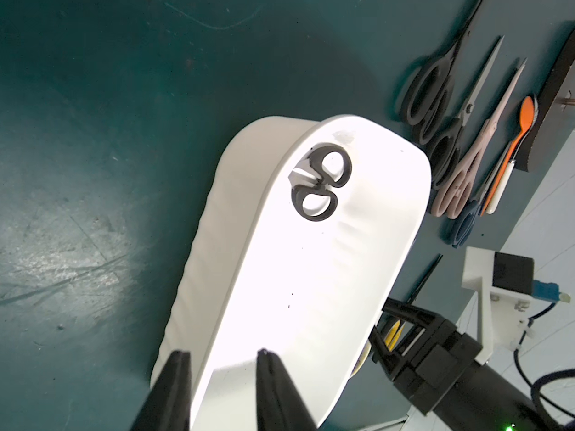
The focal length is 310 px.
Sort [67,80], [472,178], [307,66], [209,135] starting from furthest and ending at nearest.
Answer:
[472,178], [307,66], [209,135], [67,80]

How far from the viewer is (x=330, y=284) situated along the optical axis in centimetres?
28.3

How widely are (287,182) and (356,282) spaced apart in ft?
0.329

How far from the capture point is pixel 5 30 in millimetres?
96

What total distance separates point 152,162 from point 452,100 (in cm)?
33.3

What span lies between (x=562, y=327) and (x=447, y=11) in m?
0.707

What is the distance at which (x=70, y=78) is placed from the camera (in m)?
0.117

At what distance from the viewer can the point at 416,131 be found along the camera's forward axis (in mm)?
326

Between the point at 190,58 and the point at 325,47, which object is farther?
the point at 325,47

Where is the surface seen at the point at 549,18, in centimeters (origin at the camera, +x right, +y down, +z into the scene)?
(32.7, -23.8, 45.6)

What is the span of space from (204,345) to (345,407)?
447mm

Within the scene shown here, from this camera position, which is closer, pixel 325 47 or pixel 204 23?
pixel 204 23

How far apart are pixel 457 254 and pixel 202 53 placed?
55.2 centimetres

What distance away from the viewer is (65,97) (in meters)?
0.118

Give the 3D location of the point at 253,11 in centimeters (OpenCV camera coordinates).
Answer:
(-2.0, -10.7, 16.6)

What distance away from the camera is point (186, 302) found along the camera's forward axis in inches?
7.01

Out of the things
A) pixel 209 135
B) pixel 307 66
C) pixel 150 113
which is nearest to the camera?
pixel 150 113

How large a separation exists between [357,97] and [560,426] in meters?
0.280

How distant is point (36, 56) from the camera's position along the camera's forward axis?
10.6 centimetres

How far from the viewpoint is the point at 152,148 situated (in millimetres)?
155

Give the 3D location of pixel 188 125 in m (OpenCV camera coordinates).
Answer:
(-0.056, -0.048, 0.164)

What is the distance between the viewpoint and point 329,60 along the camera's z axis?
22.0 centimetres

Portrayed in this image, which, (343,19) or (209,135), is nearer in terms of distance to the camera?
(209,135)
